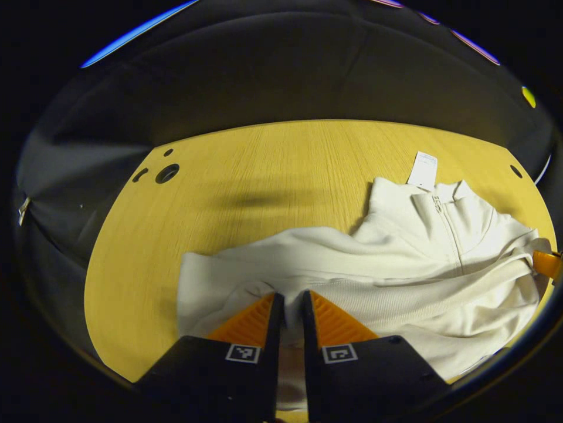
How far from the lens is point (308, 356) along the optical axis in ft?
0.200

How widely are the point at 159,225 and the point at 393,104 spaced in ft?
1.566

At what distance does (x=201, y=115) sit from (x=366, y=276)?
1.374 feet

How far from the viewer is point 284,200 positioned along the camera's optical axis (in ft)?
0.732

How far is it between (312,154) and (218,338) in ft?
0.893

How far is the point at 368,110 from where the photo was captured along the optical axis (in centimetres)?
29.7

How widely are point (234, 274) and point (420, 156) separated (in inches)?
12.75

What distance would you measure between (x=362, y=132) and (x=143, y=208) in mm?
413

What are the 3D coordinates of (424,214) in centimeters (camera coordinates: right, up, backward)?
(15.4, -0.3, -16.0)

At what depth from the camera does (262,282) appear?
141mm

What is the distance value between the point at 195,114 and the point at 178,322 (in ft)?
1.319

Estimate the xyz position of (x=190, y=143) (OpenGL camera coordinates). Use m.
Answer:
(-0.207, 0.176, -0.365)

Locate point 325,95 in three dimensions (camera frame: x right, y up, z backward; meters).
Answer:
(0.078, 0.244, -0.279)

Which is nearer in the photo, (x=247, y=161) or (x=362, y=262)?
(x=362, y=262)

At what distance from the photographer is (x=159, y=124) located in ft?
1.052

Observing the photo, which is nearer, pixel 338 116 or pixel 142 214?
pixel 142 214

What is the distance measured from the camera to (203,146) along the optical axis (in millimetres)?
340

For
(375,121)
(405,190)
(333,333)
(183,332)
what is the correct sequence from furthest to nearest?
1. (375,121)
2. (405,190)
3. (183,332)
4. (333,333)

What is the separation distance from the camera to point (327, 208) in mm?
206

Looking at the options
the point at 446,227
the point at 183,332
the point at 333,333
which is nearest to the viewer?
the point at 333,333

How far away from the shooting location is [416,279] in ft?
0.410

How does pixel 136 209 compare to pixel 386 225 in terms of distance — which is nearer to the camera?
pixel 386 225

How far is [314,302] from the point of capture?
11.1 centimetres
